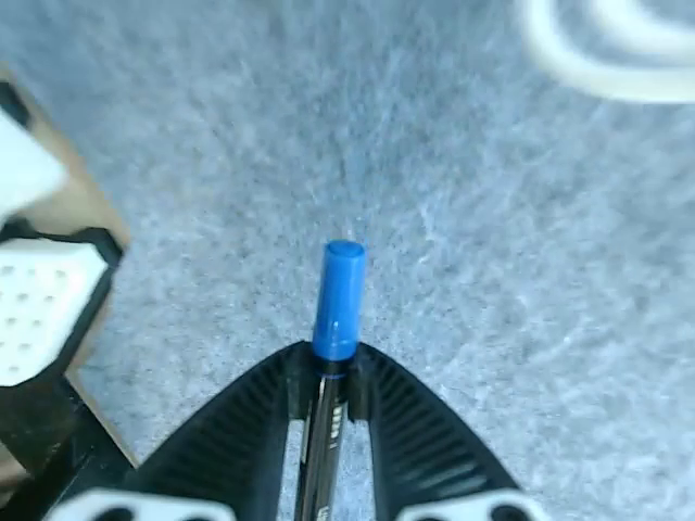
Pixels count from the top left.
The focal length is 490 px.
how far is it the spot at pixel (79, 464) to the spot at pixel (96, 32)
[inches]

~6.3 in

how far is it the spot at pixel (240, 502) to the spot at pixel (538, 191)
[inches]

~5.2 in

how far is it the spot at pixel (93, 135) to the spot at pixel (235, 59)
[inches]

~2.1 in

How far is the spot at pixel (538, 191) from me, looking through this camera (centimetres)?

16.4 cm.

